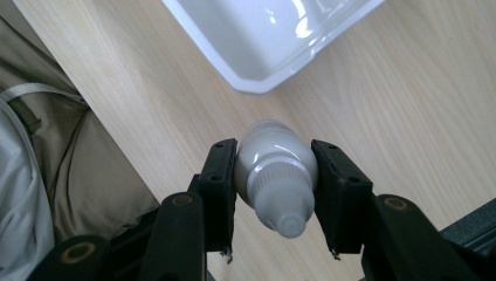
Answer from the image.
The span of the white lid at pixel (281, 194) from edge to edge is 0.019 meters.
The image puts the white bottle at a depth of 0.079 meters.
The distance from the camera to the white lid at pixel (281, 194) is 0.072 meters.
